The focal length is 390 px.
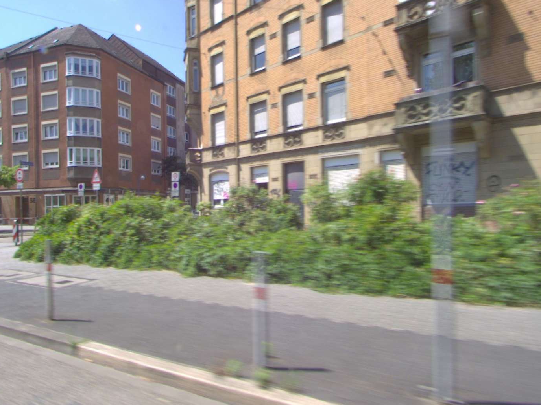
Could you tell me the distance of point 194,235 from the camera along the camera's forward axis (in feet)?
31.7

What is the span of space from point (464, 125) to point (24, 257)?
14.3 m

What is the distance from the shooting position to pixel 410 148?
14685mm

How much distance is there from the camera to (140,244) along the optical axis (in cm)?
954

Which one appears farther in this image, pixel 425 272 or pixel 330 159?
pixel 330 159

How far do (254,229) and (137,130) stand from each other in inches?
1417

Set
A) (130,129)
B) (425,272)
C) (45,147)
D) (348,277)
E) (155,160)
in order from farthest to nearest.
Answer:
(155,160) → (130,129) → (45,147) → (348,277) → (425,272)

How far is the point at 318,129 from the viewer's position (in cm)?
1797

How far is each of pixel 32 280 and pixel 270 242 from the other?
16.6ft

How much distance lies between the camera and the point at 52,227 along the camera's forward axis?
1182 centimetres

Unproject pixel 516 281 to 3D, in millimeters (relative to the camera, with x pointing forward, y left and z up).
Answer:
(5754, -3442, -1079)

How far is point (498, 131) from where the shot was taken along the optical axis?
1319cm

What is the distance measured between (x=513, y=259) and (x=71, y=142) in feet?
118

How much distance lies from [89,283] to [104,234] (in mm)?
3458

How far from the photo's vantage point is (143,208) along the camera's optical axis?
11.1 metres

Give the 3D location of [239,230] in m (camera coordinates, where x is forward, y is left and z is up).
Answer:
(9.61, 0.77, -0.67)

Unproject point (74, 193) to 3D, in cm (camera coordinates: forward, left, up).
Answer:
(3499, 1854, 87)

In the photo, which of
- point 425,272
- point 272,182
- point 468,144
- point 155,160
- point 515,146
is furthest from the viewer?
point 155,160

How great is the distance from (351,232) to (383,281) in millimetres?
1246

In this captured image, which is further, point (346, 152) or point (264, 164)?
point (264, 164)

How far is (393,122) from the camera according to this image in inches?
610

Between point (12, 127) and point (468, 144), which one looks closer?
point (468, 144)

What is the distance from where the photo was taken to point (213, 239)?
8.49 m
